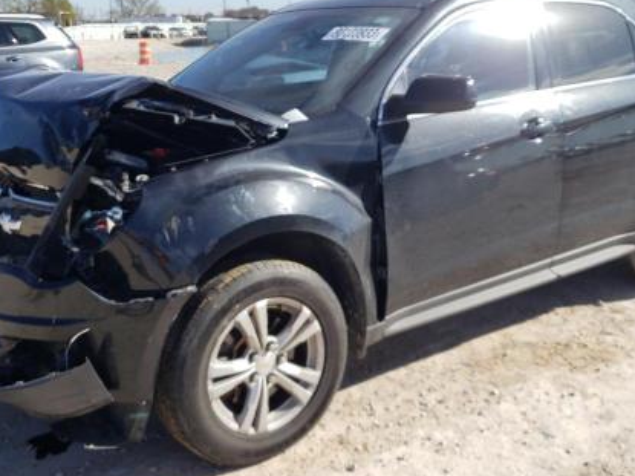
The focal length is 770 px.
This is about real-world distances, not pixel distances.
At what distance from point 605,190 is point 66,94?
110 inches

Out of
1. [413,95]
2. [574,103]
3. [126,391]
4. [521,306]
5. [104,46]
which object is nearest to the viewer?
[126,391]

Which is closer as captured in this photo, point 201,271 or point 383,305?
point 201,271

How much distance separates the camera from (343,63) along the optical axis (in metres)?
3.52

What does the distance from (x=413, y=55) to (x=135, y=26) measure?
75549mm

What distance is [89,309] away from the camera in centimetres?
264

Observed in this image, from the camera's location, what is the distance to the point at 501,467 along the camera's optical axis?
302 cm

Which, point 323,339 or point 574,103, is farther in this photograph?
point 574,103

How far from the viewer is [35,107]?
3046 mm

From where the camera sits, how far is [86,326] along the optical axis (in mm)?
2645

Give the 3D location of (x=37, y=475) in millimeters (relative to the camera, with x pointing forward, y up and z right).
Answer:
(3052, -922, -1089)

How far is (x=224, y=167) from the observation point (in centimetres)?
289

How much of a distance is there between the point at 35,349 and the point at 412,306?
1.58 meters

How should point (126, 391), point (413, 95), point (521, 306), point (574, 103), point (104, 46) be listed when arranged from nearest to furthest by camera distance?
point (126, 391)
point (413, 95)
point (574, 103)
point (521, 306)
point (104, 46)

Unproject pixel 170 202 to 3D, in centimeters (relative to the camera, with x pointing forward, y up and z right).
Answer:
(274, 12, -52)

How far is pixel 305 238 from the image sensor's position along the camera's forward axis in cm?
306

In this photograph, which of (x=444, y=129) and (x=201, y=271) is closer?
(x=201, y=271)

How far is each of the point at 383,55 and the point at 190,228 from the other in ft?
4.13

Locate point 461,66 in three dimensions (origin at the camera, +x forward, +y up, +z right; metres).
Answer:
(3.62, 0.81, 0.68)

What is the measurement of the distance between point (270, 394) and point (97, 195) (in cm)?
103

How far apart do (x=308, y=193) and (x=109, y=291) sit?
0.84 m

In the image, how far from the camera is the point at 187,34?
70026 millimetres

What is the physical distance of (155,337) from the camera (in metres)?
2.71
